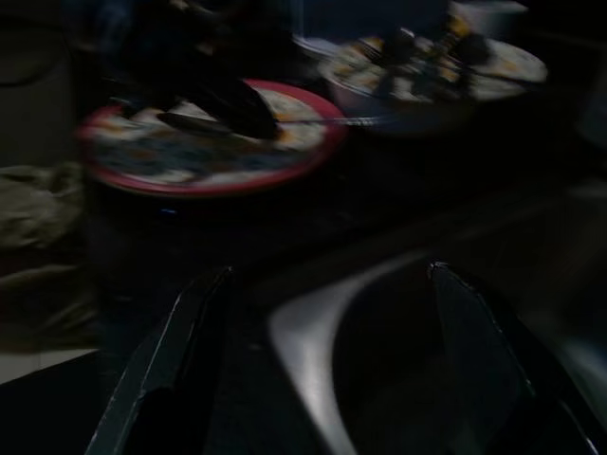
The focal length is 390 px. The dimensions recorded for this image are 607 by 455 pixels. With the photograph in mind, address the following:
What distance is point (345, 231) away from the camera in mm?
262

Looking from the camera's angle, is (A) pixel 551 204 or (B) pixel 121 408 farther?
(A) pixel 551 204

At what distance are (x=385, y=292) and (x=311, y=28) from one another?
455 millimetres

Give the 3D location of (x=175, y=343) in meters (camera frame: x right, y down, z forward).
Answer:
(-0.024, 0.024, 0.071)

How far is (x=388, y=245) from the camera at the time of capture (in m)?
0.261

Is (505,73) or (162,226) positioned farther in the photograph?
(505,73)

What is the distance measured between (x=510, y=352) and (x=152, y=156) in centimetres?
26.9

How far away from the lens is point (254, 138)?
30.2 centimetres

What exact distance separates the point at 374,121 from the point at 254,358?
220 mm

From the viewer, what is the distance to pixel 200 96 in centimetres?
26.8

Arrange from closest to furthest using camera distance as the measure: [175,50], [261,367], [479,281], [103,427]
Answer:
1. [103,427]
2. [479,281]
3. [261,367]
4. [175,50]

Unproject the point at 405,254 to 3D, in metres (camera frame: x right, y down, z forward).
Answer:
(0.068, 0.025, 0.259)

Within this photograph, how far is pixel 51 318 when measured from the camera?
0.883 meters

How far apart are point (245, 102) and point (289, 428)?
0.210 meters

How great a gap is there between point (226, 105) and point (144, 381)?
236 mm

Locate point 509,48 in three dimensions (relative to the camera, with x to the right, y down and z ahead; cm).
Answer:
(19.5, -15.9, 36.5)

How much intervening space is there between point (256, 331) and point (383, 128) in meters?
0.206

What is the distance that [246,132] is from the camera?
0.288 m

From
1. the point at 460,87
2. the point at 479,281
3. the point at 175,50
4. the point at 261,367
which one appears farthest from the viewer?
the point at 460,87

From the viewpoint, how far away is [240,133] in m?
0.291

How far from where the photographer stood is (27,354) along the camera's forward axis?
899mm

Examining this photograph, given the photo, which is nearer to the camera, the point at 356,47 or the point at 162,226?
the point at 162,226

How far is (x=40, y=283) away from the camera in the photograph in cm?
85.8
